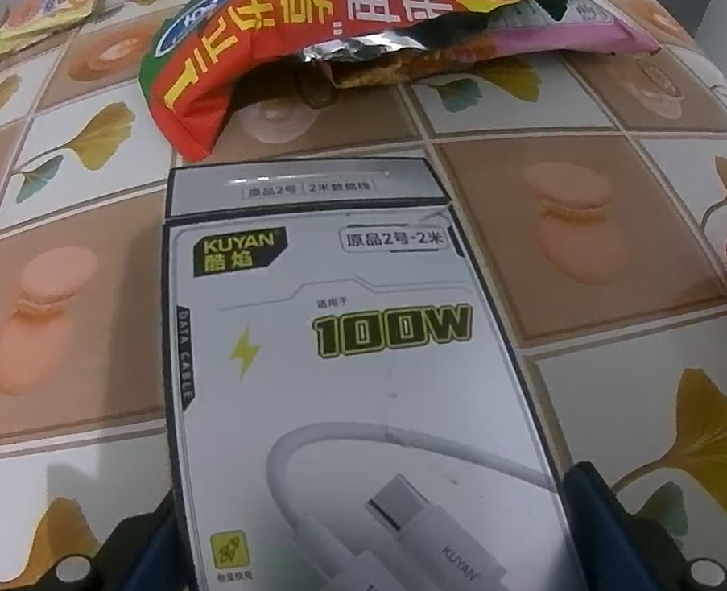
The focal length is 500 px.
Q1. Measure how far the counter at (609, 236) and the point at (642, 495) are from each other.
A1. Roughly 9.3 centimetres.

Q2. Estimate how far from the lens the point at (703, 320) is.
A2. I'd say 14.4 centimetres.

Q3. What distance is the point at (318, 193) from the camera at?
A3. Depth: 12.7 centimetres.

